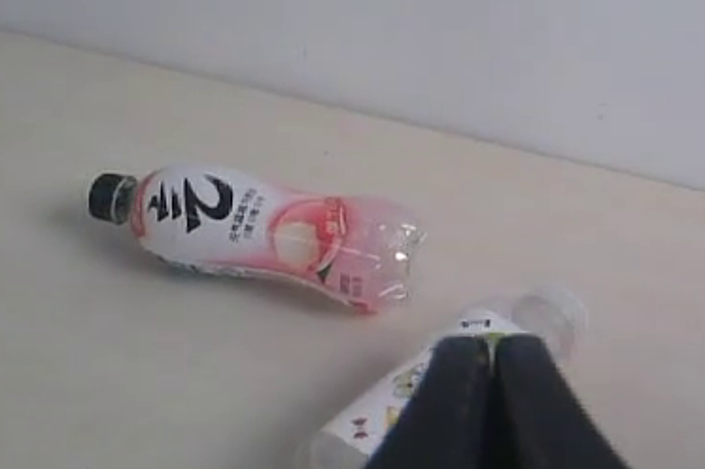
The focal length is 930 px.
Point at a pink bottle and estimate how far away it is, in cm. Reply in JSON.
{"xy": [206, 218], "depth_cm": 54.7}
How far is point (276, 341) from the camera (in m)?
0.538
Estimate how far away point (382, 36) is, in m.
0.728
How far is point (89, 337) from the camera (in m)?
0.531
